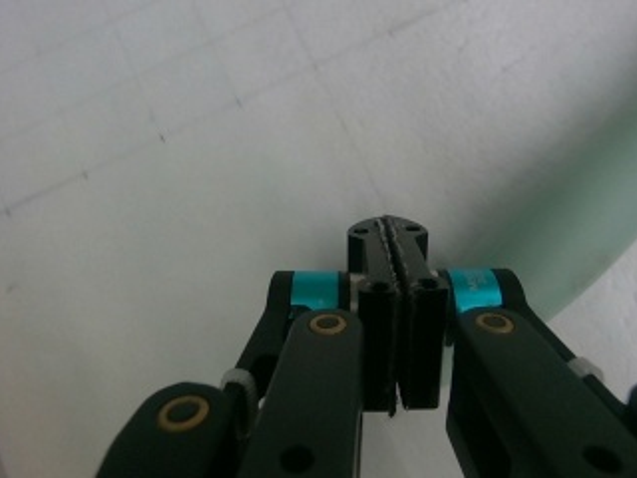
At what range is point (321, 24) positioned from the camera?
0.409ft

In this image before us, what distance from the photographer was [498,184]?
115 mm

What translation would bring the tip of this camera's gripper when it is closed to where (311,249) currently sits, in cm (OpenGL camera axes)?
(-1.6, 0.3, -0.6)

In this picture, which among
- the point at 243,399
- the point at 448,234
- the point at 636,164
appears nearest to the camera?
the point at 243,399

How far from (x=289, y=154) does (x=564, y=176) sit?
0.07m

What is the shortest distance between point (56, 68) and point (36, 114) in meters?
0.01

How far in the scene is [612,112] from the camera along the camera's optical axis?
0.377 feet

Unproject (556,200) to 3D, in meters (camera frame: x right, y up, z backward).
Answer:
(0.061, 0.010, -0.108)

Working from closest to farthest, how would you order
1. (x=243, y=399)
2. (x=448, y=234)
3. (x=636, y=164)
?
(x=243, y=399) < (x=636, y=164) < (x=448, y=234)

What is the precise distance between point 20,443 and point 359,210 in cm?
11.0

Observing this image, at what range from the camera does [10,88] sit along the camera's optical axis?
0.13 metres

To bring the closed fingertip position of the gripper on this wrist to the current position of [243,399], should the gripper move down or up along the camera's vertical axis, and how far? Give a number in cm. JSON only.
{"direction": "down", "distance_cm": 1.7}

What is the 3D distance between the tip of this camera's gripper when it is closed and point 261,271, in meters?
0.03

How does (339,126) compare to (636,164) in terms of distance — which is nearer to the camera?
(636,164)

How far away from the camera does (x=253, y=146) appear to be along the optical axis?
0.401 feet

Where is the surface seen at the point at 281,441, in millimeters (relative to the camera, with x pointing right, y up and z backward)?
(-4, -22, -47)

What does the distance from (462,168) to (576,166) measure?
30 millimetres

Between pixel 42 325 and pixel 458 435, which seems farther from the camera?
pixel 42 325

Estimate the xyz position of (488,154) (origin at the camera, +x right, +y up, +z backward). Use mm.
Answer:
(47, 23, -116)

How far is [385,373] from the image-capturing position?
0.07 metres

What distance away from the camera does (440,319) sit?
2.79 inches

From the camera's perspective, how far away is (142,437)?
5.1cm

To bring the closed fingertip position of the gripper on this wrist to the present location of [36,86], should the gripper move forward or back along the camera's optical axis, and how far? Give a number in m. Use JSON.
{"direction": "forward", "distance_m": 0.018}

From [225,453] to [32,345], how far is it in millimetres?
96

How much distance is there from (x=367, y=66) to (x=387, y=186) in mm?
35

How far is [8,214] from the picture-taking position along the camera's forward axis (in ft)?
0.41

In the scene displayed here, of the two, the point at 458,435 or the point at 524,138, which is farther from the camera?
the point at 524,138
